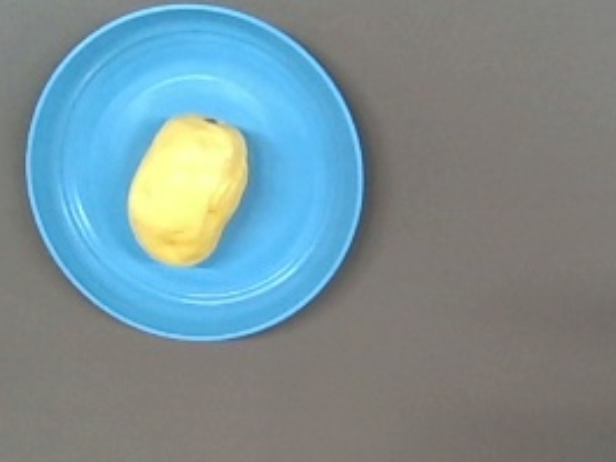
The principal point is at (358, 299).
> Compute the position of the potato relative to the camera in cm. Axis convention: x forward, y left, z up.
[50.5, 9.5, 6.1]
